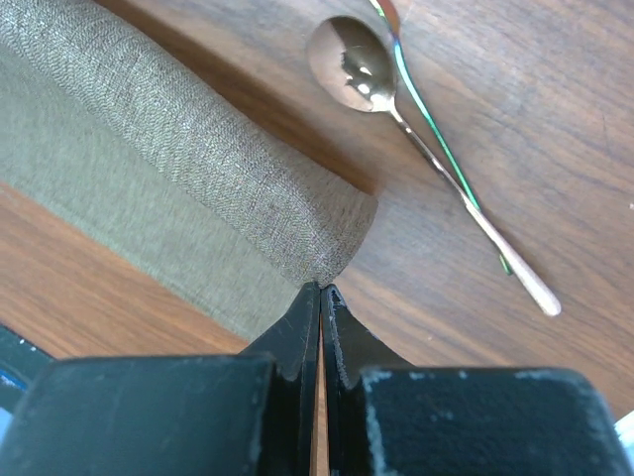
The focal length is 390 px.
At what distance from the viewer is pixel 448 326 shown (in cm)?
26.6

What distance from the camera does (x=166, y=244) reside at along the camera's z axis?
28.1 centimetres

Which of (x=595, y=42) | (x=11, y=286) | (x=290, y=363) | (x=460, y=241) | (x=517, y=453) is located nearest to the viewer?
(x=517, y=453)

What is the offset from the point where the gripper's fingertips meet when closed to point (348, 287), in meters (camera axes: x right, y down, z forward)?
(0.018, 0.012, 0.123)

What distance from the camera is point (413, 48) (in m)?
0.208

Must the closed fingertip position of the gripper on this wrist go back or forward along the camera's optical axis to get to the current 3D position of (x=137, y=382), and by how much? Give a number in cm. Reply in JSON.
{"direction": "back", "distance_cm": 11.7}

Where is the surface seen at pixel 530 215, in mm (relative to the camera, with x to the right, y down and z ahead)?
(120, -17, 226)

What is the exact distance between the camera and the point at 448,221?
239 mm

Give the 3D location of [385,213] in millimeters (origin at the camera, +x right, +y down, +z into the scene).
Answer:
(38, -19, 247)

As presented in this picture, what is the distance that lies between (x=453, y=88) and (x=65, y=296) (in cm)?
35.6

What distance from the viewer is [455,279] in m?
0.251

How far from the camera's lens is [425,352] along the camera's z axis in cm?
27.8

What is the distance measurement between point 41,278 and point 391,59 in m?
0.346

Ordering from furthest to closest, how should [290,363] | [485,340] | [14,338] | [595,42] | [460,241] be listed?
[14,338] > [485,340] > [460,241] > [595,42] > [290,363]

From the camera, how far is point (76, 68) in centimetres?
20.1

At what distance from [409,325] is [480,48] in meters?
0.176

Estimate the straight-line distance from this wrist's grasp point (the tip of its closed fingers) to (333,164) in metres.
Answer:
0.115

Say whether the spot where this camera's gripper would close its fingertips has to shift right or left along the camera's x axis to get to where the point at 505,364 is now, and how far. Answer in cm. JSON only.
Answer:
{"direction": "right", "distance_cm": 1.7}

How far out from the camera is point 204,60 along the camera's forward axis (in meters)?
0.238

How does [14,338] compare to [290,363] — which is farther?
[14,338]

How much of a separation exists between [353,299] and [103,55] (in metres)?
0.206

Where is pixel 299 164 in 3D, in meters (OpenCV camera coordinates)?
(-0.013, -0.042, 0.206)

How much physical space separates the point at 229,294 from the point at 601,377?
0.258 m

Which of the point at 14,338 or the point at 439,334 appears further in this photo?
the point at 14,338

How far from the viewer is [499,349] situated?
263mm

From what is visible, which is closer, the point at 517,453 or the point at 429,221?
the point at 517,453

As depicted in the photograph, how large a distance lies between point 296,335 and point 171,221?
0.212 meters
